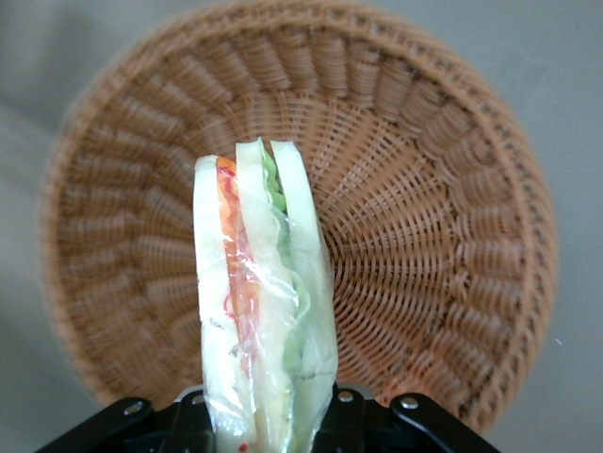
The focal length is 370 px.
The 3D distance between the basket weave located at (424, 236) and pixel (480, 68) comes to 11cm.
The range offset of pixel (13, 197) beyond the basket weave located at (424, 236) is 4cm.
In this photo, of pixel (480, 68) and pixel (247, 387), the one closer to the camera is pixel (247, 387).
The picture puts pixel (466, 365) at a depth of 22cm.
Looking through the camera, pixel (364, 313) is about 25cm away.
